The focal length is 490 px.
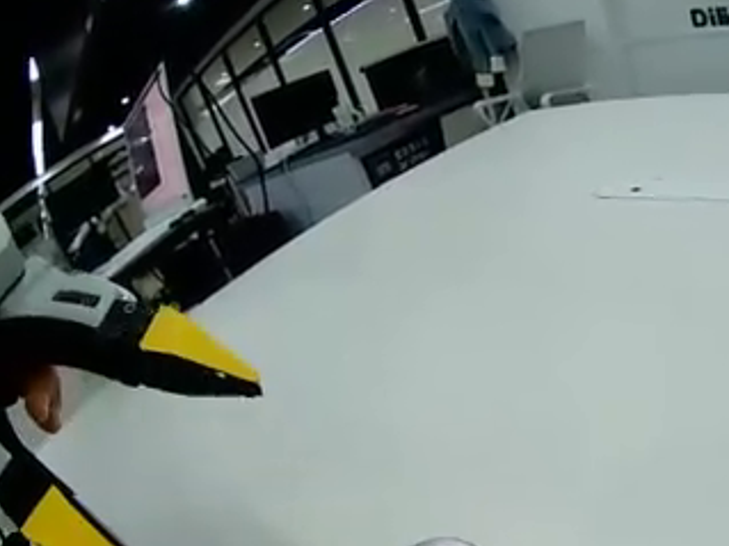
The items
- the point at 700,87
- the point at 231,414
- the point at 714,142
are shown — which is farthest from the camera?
the point at 700,87

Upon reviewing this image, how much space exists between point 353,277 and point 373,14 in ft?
13.09

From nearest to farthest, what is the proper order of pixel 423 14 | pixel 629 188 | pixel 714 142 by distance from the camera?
pixel 629 188 < pixel 714 142 < pixel 423 14

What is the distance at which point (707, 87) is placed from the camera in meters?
0.82

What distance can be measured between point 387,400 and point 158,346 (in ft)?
0.47

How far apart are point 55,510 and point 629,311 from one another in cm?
28.5

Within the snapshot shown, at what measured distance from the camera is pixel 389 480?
20.9 cm

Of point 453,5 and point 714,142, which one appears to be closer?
point 714,142

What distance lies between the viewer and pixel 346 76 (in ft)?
14.06

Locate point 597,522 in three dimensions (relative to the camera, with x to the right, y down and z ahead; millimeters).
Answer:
(82, 88, 141)

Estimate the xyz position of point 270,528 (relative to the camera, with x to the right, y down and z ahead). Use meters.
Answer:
(-0.051, 0.122, 0.212)

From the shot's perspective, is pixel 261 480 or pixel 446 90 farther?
pixel 446 90

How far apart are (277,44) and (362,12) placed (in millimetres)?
1186

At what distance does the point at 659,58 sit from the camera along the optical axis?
0.87 meters

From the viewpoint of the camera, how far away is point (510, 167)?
62.5 cm

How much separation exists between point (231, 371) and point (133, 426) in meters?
0.31

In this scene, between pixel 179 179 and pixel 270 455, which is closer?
pixel 270 455

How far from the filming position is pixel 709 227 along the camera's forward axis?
29.1 cm

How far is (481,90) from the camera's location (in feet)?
7.87

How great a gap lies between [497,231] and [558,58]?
205.0 centimetres

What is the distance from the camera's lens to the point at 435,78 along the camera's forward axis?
2557mm

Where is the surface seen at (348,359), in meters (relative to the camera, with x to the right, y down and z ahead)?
(-0.011, 0.059, 0.330)

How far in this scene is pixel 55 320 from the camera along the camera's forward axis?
0.17 meters
